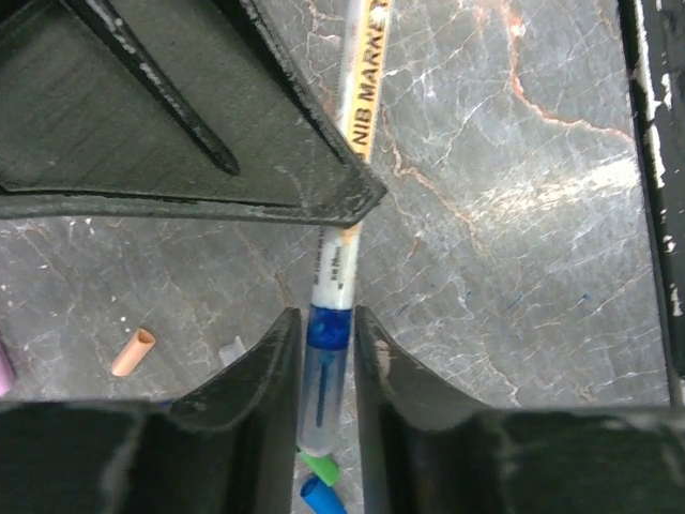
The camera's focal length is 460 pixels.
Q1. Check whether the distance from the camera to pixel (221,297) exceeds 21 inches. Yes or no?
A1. no

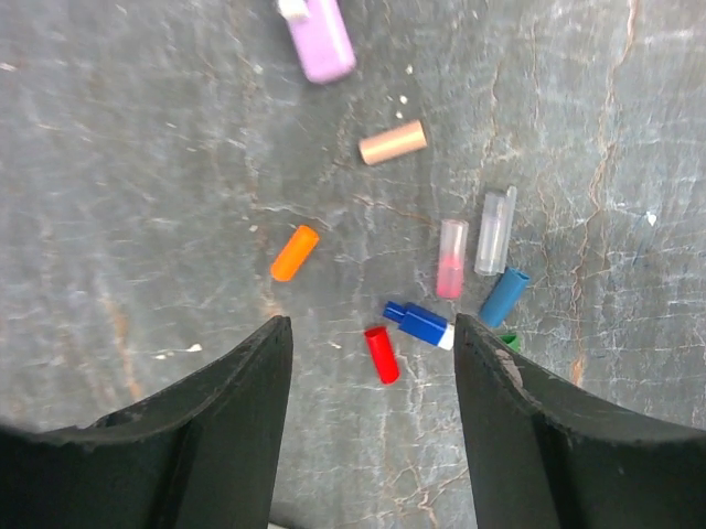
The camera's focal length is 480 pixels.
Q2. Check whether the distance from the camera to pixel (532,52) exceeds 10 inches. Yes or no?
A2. no

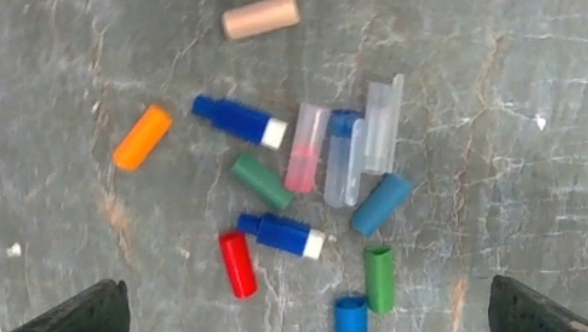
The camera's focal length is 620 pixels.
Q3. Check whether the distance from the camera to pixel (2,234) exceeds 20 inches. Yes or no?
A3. no

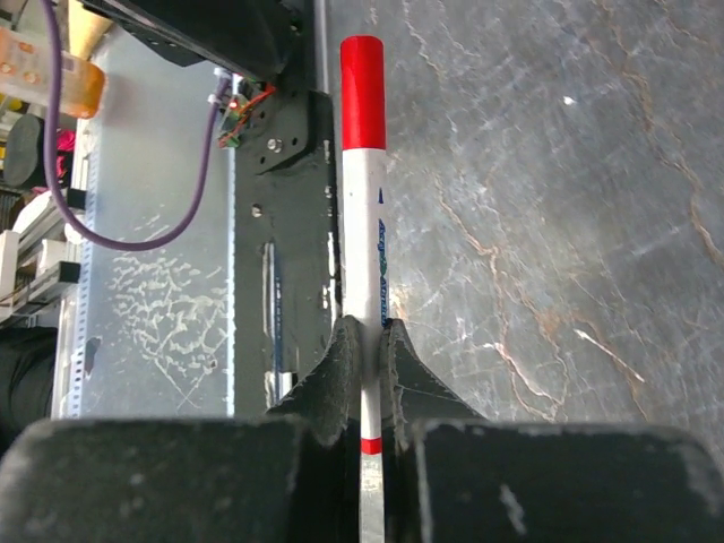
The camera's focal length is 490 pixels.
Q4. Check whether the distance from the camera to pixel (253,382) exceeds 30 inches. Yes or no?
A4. no

